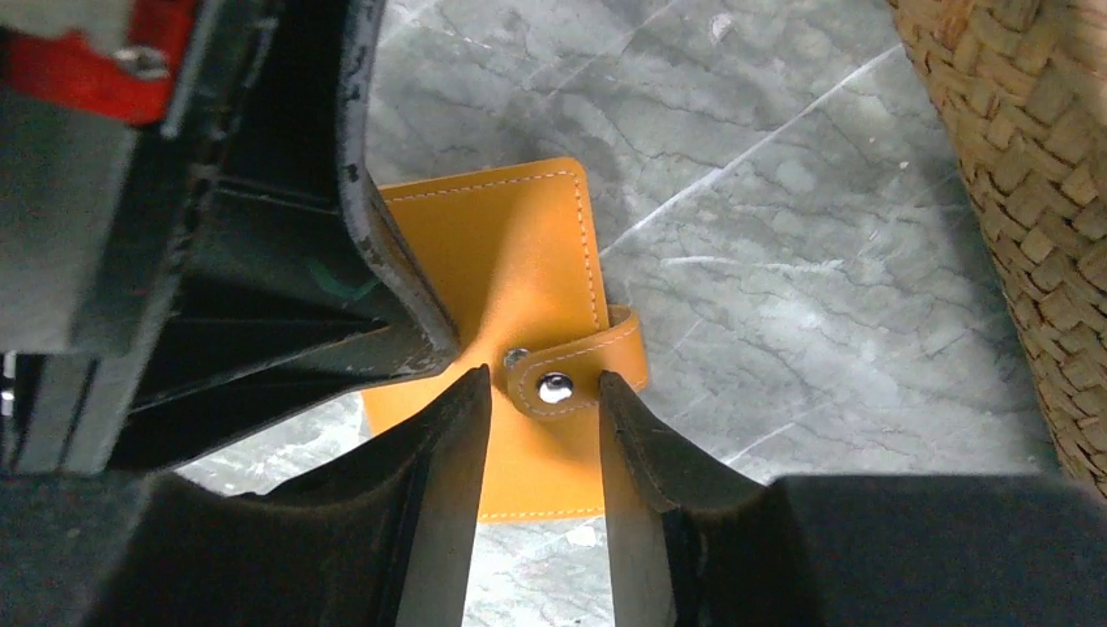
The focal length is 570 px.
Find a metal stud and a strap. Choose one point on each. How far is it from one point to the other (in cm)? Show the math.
Metal stud: pixel (555, 384), depth ≈ 14.8 cm
Strap: pixel (612, 349), depth ≈ 14.8 cm
Difference across the image ≈ 1.8 cm
Depth difference = 14.8 - 14.8 = 0.0 cm
Straight-line distance = √(difference across the image² + depth difference²) = √(1.8² + 0.0²) = 1.8 cm
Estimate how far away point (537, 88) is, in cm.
14.5
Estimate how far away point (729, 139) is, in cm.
14.3
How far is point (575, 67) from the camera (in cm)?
14.1
